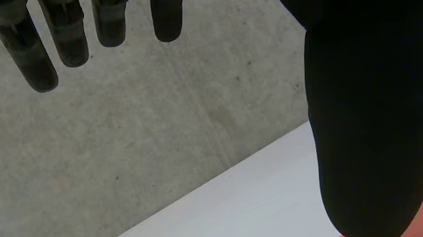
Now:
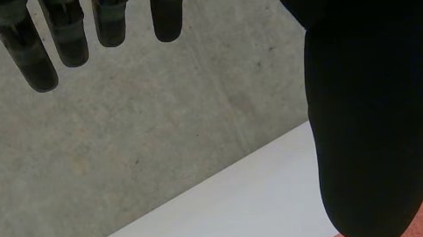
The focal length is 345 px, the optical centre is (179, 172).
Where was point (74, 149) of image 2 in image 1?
[52, 166]
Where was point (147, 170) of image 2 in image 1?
[128, 186]
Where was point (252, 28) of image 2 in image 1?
[230, 43]
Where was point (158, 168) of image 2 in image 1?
[139, 183]
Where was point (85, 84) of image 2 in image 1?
[63, 100]
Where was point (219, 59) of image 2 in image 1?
[198, 74]
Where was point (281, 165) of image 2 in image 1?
[260, 180]
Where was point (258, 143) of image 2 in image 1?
[239, 157]
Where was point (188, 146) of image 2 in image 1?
[169, 161]
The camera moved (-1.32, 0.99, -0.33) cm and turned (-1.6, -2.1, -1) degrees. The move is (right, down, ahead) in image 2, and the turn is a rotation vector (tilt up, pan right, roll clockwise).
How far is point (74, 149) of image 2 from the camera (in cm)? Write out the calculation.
Match in image 1: (52, 166)
Lens distortion: small
With the camera's turn undone = (52, 166) rotated by (1.6, 2.1, 1) degrees = (66, 154)
Parallax in x = 66 - 74 = -8 px, too small to triangulate
Depth ≈ 64.7 cm
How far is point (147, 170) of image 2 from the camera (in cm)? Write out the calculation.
Match in image 1: (128, 186)
Lens distortion: small
With the camera's turn undone = (128, 186) rotated by (1.6, 2.1, 1) degrees = (141, 176)
Parallax in x = 141 - 147 = -6 px, too small to triangulate
Depth ≈ 68.0 cm
